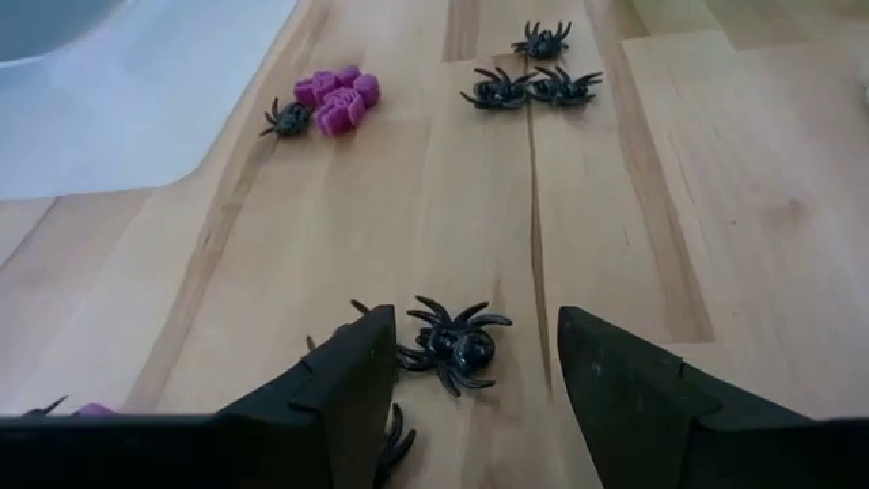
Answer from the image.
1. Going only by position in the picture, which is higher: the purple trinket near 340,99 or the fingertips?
the purple trinket near 340,99
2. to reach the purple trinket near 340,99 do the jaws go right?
nope
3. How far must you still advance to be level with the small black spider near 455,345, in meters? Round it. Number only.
0.01
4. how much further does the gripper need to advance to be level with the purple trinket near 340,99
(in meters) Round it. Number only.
0.11
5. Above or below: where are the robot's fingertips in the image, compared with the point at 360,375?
above
